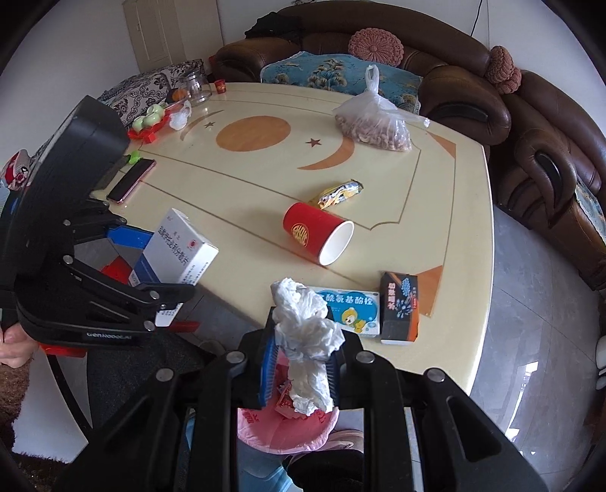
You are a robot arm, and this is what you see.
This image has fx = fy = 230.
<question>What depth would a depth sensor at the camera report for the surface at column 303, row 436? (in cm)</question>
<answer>Measured from the camera, the surface at column 303, row 436 is 40.1cm away.</answer>
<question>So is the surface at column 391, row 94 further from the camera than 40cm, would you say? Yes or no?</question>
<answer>yes</answer>
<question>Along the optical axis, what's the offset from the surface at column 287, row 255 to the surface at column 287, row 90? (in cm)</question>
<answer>The depth offset of the surface at column 287, row 90 relative to the surface at column 287, row 255 is 36.1cm.</answer>
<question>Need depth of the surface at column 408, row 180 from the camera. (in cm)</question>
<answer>Along the camera's viewing axis, the surface at column 408, row 180 is 44.2cm out.</answer>
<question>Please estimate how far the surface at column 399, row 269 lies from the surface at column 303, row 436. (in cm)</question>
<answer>In the real scene, the surface at column 399, row 269 and the surface at column 303, row 436 are separated by 41.0cm, point to point.</answer>
